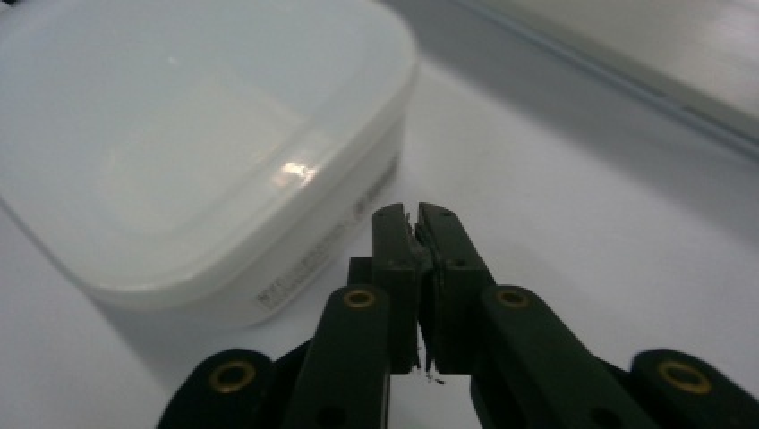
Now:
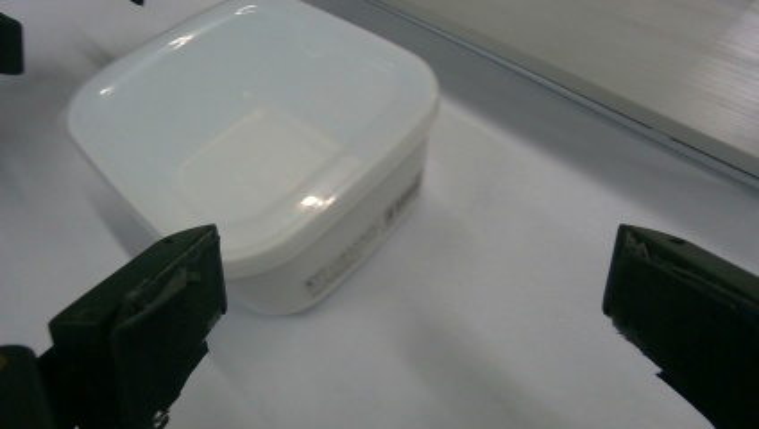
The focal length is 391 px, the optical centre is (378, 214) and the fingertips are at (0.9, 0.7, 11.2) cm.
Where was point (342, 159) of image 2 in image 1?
[306, 137]
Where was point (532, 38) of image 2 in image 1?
out of view
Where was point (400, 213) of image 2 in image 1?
[373, 204]
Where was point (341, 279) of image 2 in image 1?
[304, 285]
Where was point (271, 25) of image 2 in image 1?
out of view
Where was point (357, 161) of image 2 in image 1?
[324, 138]
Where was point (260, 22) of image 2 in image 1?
out of view
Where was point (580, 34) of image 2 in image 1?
out of view
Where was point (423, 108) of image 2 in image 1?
[399, 75]
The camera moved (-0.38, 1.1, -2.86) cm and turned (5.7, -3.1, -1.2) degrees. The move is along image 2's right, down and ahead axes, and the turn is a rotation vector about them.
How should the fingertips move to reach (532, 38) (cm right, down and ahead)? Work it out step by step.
Same point in image 1: out of view, so can't triangulate
Depth by eye ≈ 23.5 cm
Right of the camera = (x - centre x) × depth / focal length = (532 - 378) × 23.5 / 391 = 9.3 cm
Down from the camera = (y - centre y) × depth / focal length = (38 - 214) × 23.5 / 391 = -10.6 cm
Offset = (right, down, depth) - fingertips = (9.3, -10.6, 23.5) - (0.9, 0.7, 11.2) = (8.4, -11.3, 12.3) cm
If I closed now, would that point be between the fingertips? no
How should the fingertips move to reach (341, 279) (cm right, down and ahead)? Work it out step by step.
Same point in image 1: (304, 285)
Lens distortion: small
Without the rotation = (304, 285) rotated by (-5.7, 3.1, 1.2) degrees = (322, 324)
Disparity in y = 324 - 279 = 45 px
Pixels from centre = 324 - 214 = 110 px
Depth = (focal length × move down - pixels from centre × move ahead) / disparity = (391 × 1.1 - 110 × (-2.86)) / 45 = (430.1 - (-314.6)) / 45 = 744.7 / 45 = 16.5 cm
Right of the camera = (x - centre x) × depth / focal length = (341 - 378) × 16.5 / 391 = -1.6 cm
Down from the camera = (y - centre y) × depth / focal length = (279 - 214) × 16.5 / 391 = 2.7 cm
Offset = (right, down, depth) - fingertips = (-1.6, 2.7, 16.5) - (0.9, 0.7, 11.2) = (-2.5, 2.0, 5.3) cm
If I closed now, would that point be between the fingertips? no
